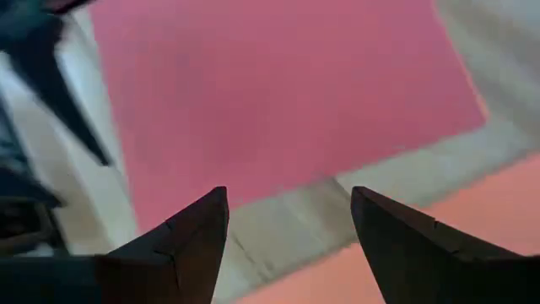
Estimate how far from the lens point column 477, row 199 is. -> 5 inches.
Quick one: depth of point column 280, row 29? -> 6 inches.
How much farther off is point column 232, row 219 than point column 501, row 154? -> 2 inches.
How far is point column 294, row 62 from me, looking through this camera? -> 6 inches.
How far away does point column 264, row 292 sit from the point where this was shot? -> 6 inches.
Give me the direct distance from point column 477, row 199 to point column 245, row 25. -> 6 inches.
